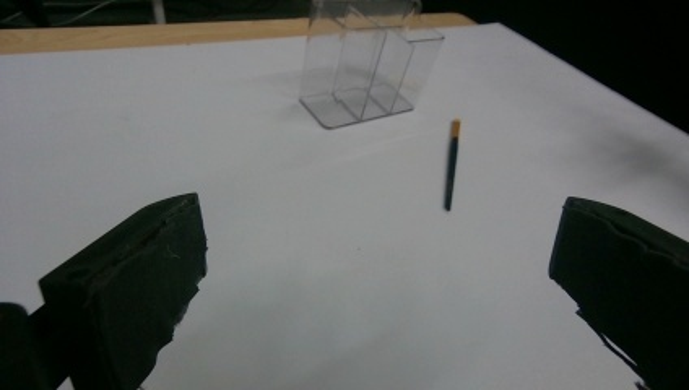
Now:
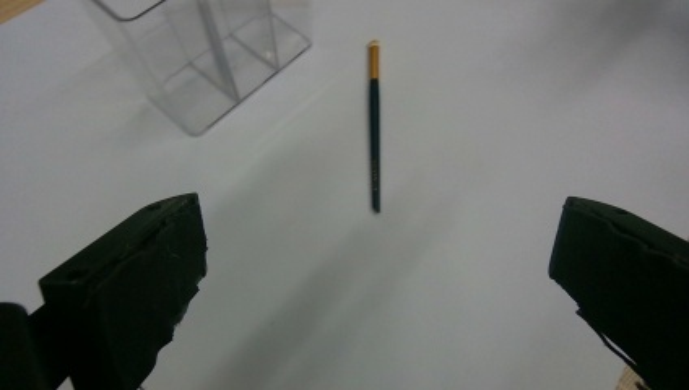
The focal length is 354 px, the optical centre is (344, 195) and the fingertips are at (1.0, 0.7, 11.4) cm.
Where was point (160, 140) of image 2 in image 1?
[299, 125]
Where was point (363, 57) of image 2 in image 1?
[448, 125]
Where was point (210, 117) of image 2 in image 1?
[338, 122]
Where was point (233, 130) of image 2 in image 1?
[349, 137]
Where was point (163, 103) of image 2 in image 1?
[308, 106]
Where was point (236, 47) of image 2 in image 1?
[364, 95]
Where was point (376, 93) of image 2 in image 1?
[455, 145]
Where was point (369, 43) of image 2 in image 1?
[454, 119]
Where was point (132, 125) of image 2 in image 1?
[281, 113]
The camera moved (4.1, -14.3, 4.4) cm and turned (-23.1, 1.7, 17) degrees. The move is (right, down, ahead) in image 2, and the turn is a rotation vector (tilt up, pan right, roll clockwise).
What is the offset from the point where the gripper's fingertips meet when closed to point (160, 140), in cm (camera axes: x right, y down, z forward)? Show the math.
In image 1: (299, 125)
Lens distortion: small
Without the rotation = (299, 125) rotated by (23.1, -1.7, -17) degrees = (234, -22)
Shift in y = -22 - 140 = -162 px
Pixels from centre = -22 - 195 = -217 px
Depth = (focal length × move down - pixels from centre × move ahead) / shift = (354 × (-14.3) - (-217) × 4.4) / (-162) = (-5062.2 - (-954.8)) / (-162) = -4107.4 / (-162) = 25.4 cm
Right of the camera ≈ -13.4 cm
Down from the camera ≈ -4.0 cm
From the fingertips = (right, down, depth) - fingertips = (-13.4, -4.0, 25.4) - (1.0, 0.7, 11.4) = (-14.4, -4.7, 14.0) cm
Would the fingertips close on that exact spot? no
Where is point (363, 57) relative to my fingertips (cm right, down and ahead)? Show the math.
In image 1: (448, 125)
Lens distortion: small
Without the rotation = (448, 125) rotated by (23.1, -1.7, -17) degrees = (403, -77)
Shift in y = -77 - 57 = -134 px
Pixels from centre = -77 - 195 = -272 px
Depth = (focal length × move down - pixels from centre × move ahead) / shift = (354 × (-14.3) - (-272) × 4.4) / (-134) = (-5062.2 - (-1196.8)) / (-134) = -3865.4 / (-134) = 28.8 cm
Right of the camera = (x - centre x) × depth / focal length = (363 - 344) × 28.8 / 354 = 1.5 cm
Down from the camera = (y - centre y) × depth / focal length = (57 - 195) × 28.8 / 354 = -11.2 cm
From the fingertips = (right, down, depth) - fingertips = (1.5, -11.2, 28.8) - (1.0, 0.7, 11.4) = (0.5, -11.9, 17.4) cm
Would the fingertips close on that exact spot? no
